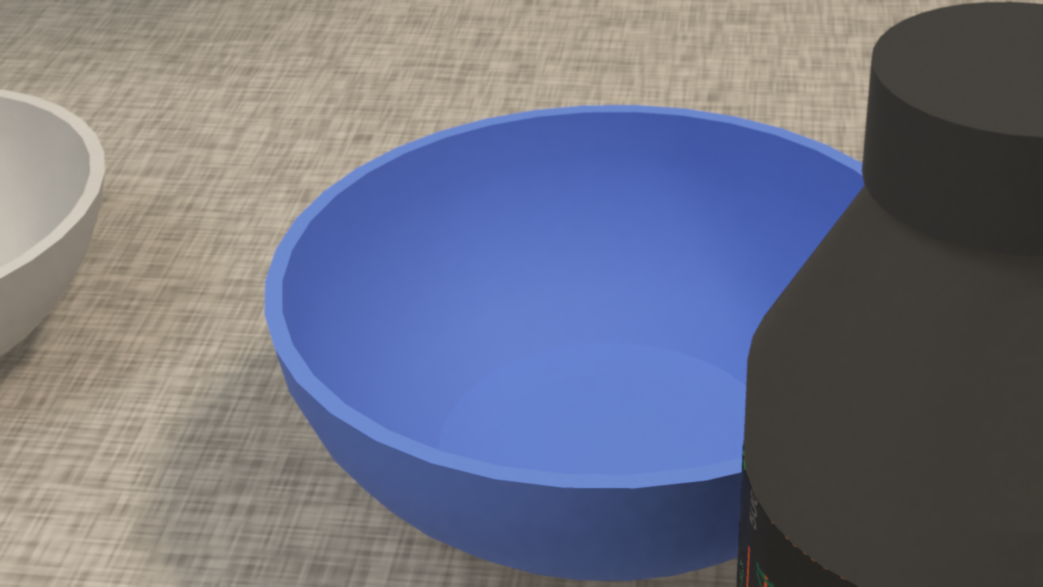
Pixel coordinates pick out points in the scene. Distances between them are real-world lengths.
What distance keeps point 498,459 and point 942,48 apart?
0.16 m

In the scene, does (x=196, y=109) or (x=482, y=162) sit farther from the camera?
(x=196, y=109)

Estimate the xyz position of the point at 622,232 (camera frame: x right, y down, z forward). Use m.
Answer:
(0.021, -0.013, 0.338)

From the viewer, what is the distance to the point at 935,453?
16.6cm

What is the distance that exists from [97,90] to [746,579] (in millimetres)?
301

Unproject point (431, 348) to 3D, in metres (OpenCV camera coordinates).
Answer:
(-0.018, 0.011, 0.324)

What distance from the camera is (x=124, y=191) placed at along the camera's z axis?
40.3cm

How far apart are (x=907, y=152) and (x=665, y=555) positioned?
10.6cm

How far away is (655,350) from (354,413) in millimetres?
94

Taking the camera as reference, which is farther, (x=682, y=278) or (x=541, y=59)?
(x=541, y=59)

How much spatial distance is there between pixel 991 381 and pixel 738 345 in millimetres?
162

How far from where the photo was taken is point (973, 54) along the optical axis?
0.17m

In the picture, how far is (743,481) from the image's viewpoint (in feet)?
0.64

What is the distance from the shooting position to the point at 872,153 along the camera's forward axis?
0.17 m

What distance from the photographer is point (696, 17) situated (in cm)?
47.2

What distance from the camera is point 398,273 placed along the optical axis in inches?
12.74

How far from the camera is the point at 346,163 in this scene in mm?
410

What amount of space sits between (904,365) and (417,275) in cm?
17.0

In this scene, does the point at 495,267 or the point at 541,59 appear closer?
the point at 495,267

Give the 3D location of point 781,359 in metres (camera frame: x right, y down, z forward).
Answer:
(0.028, 0.007, 0.181)

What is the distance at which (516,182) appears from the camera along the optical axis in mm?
335
